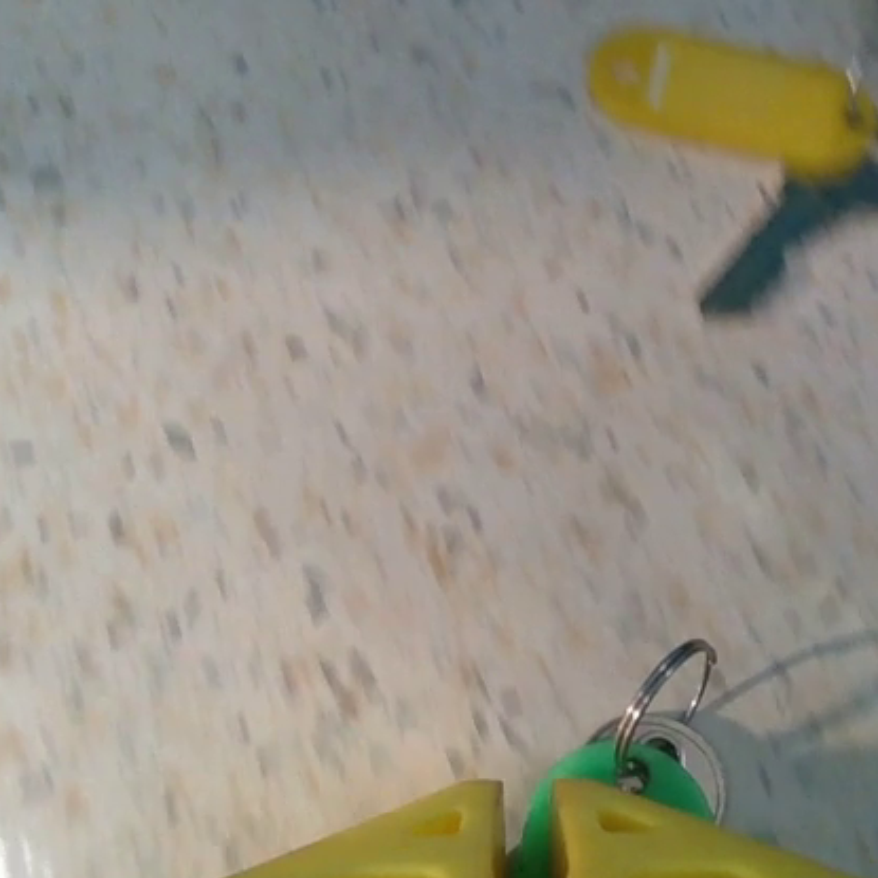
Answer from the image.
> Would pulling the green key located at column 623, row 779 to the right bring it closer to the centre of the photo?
no
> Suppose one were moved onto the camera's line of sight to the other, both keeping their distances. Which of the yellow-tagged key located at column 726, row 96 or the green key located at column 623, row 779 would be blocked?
the yellow-tagged key
